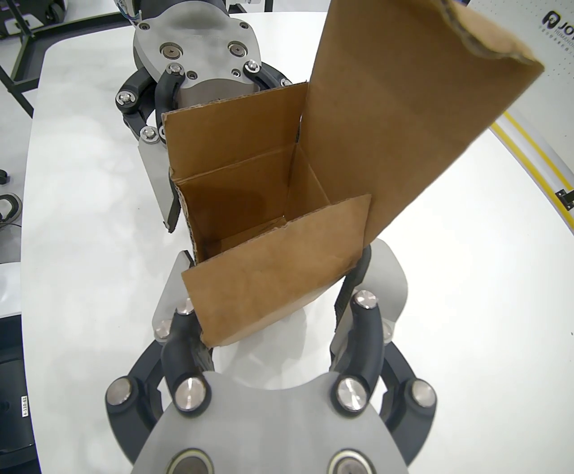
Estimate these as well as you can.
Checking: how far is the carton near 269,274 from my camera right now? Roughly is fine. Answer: 8 cm
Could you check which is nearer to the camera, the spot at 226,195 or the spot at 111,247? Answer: the spot at 226,195
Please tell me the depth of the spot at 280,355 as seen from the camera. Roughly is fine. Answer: 17 cm
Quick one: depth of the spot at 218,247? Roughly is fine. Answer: 18 cm
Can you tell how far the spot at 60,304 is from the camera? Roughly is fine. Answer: 16 cm
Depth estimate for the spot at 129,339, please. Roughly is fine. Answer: 16 cm
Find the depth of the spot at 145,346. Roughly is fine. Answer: 16 cm
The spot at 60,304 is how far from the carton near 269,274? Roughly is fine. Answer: 18 cm
